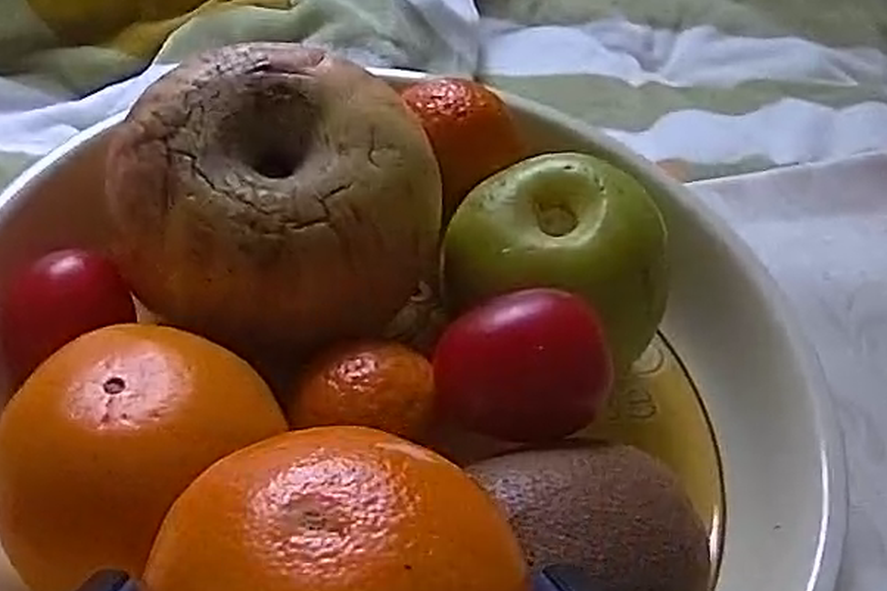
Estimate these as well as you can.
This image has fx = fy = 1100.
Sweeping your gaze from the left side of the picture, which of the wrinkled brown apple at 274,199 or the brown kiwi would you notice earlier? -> the wrinkled brown apple
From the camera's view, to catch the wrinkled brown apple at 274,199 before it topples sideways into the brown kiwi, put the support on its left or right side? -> right
